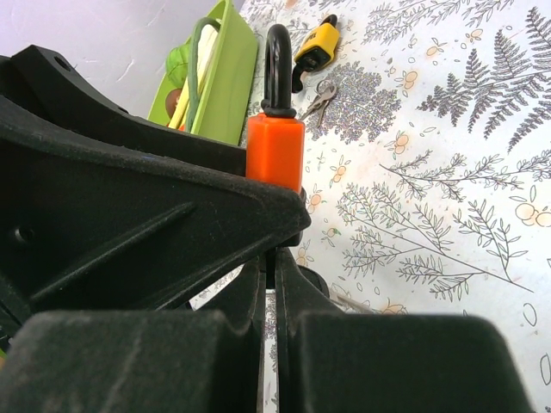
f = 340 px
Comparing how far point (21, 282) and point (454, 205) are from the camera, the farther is point (454, 205).
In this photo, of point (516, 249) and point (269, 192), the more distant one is point (516, 249).
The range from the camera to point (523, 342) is sixteen centimetres.
